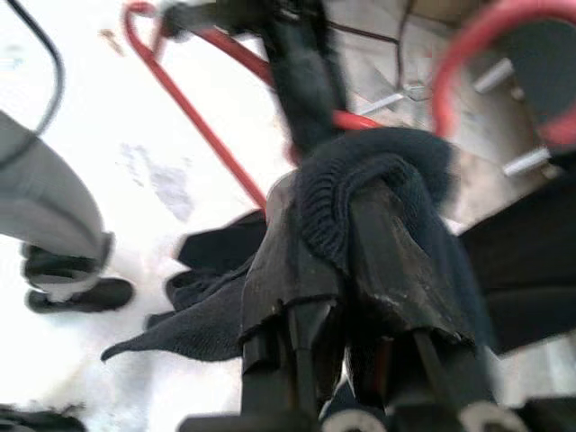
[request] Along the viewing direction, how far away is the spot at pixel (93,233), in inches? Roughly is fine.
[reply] ~16 in.
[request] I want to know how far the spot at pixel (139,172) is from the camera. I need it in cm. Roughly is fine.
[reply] ~85 cm.
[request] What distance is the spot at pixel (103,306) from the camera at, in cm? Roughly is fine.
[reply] ~67 cm.
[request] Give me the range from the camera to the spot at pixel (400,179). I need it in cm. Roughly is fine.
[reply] ~8 cm.
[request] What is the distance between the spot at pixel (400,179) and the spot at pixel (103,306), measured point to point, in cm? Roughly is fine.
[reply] ~72 cm.
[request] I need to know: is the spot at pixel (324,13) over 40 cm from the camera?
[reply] No.
